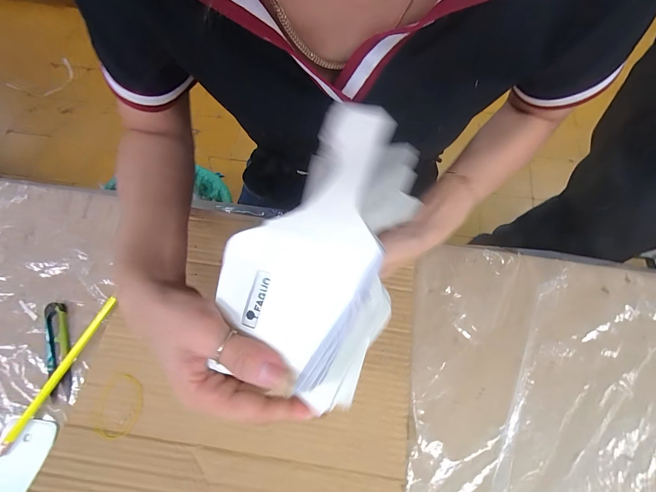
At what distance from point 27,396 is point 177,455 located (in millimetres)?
166

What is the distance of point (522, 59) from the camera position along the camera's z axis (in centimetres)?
21.8

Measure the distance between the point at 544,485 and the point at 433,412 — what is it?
11.0 cm

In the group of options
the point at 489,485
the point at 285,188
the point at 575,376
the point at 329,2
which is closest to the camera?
the point at 329,2

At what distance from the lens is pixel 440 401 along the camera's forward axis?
293mm

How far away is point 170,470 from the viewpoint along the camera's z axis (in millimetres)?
277

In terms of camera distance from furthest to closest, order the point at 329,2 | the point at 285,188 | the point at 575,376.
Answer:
the point at 285,188, the point at 575,376, the point at 329,2

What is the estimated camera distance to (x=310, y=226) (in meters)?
0.20

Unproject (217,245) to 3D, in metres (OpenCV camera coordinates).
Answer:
(-0.121, 0.000, 0.344)

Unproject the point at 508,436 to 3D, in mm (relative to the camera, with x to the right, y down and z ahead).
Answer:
(161, 169, 278)

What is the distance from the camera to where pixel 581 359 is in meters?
0.31

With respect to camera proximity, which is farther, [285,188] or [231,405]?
[285,188]

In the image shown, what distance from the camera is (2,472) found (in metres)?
0.28

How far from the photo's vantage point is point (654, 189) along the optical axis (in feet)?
1.29

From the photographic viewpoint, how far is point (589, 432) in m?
0.29

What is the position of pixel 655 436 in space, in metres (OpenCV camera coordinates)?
(0.301, 0.175, 0.287)

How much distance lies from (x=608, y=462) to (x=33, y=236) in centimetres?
63.4

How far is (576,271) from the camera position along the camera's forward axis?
13.37 inches

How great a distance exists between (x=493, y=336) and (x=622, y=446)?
0.458 feet

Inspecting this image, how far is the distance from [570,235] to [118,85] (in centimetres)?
65.6

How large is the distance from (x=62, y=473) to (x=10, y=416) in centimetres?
9.0

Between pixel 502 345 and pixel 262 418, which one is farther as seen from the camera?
pixel 502 345
